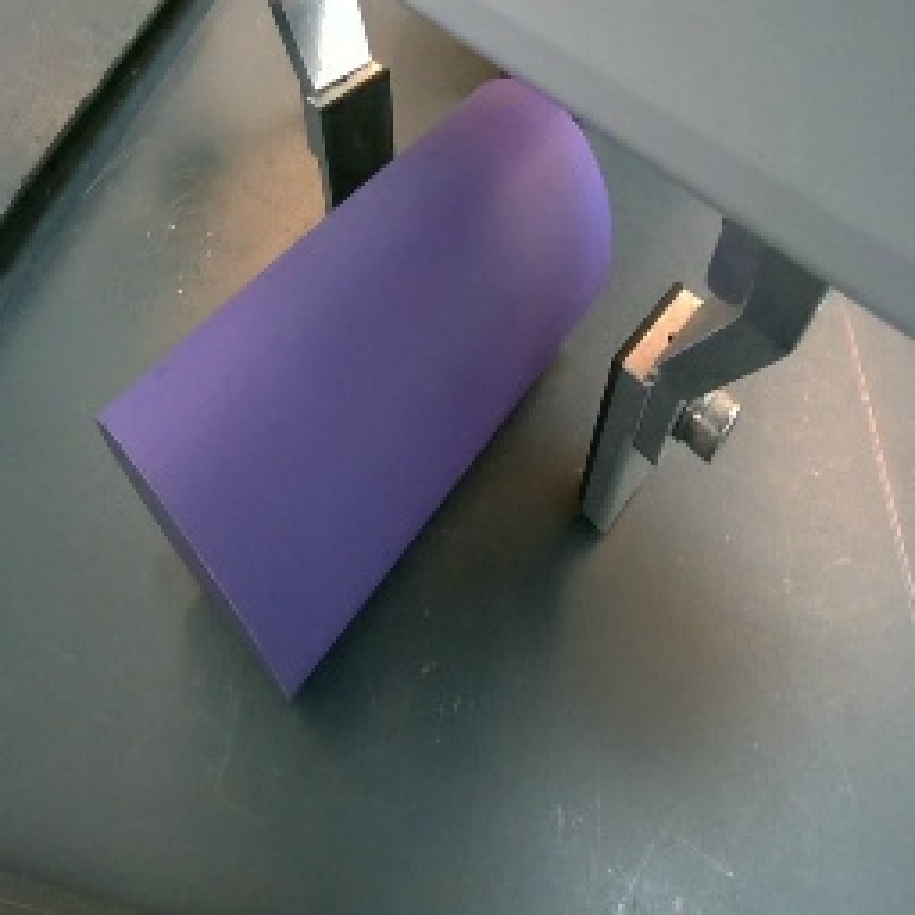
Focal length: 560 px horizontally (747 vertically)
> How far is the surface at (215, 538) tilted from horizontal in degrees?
Around 38°.
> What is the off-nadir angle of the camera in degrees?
Around 35°.
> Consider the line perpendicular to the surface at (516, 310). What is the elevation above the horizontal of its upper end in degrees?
Around 31°.
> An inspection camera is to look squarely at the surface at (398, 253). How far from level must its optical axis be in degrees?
Around 82°.
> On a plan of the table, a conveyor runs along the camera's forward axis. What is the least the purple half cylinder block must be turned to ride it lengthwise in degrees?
Around 38°.
